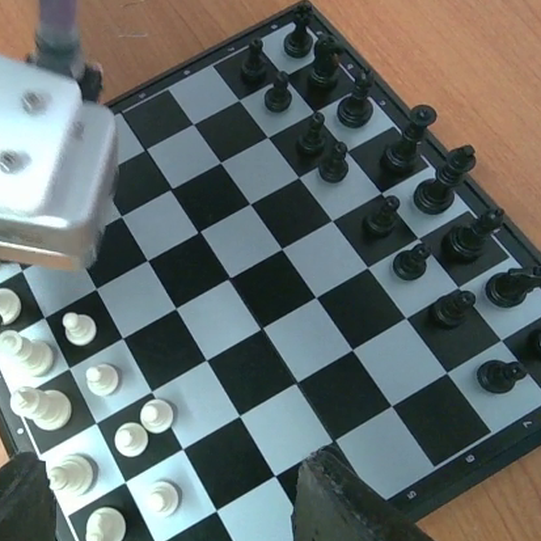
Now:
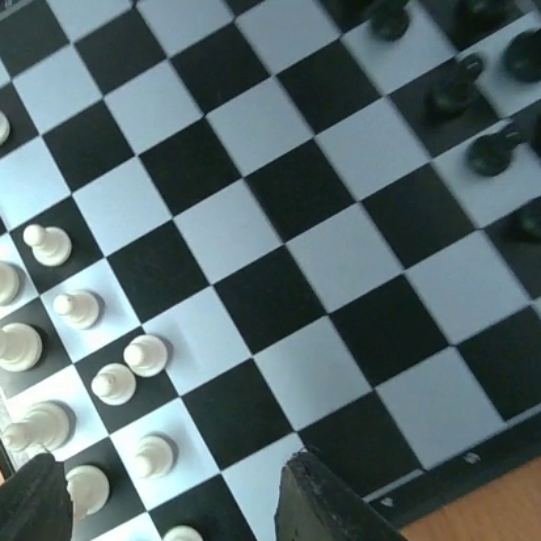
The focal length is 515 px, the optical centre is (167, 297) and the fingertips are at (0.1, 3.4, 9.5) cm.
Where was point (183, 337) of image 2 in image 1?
[185, 401]
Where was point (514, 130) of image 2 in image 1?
[423, 248]
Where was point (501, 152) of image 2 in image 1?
[416, 263]
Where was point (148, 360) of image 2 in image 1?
[159, 418]
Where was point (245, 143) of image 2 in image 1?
[231, 253]
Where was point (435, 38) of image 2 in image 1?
[365, 182]
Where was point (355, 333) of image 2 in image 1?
[318, 397]
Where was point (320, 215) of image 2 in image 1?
[288, 307]
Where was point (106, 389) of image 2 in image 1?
[124, 442]
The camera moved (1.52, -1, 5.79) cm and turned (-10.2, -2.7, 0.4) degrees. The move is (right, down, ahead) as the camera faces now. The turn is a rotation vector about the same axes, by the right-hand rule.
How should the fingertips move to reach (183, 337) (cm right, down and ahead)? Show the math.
Same point in image 1: (185, 401)
Lens distortion: small
With the camera's turn undone = (185, 401) rotated by (10.2, 2.7, -0.4) degrees = (209, 308)
Disparity in y = 308 - 337 = -29 px
Pixels from centre = 308 - 297 = 11 px
Depth = (focal length * move down - pixels from centre * move ahead) / disparity = (515 * (-1) - 11 * 5.79) / (-29) = (-515 - 63.69) / (-29) = -578.69 / (-29) = 20.0 cm
Right of the camera = (x - centre x) * depth / focal length = (183 - 167) * 20.0 / 515 = 0.6 cm
Down from the camera = (y - centre y) * depth / focal length = (337 - 297) * 20.0 / 515 = 1.6 cm
Offset = (right, down, depth) - fingertips = (0.6, 1.6, 20.0) - (0.1, 3.4, 9.5) = (0.5, -1.8, 10.5) cm
Between the fingers? no
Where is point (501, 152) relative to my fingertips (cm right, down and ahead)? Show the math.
Same point in image 1: (416, 263)
Lens distortion: small
With the camera's turn undone = (416, 263) rotated by (10.2, 2.7, -0.4) degrees = (454, 165)
Disparity in x = 454 - 501 = -47 px
Pixels from centre = 454 - 167 = 287 px
Depth = (focal length * move right - pixels from centre * move ahead) / disparity = (515 * 1.52 - 287 * 5.79) / (-47) = (782.8 - 1661.73) / (-47) = -878.93 / (-47) = 18.7 cm
Right of the camera ≈ 12.3 cm
Down from the camera ≈ -5.3 cm
Offset = (right, down, depth) - fingertips = (12.3, -5.3, 18.7) - (0.1, 3.4, 9.5) = (12.2, -8.7, 9.2) cm
Between the fingers? no
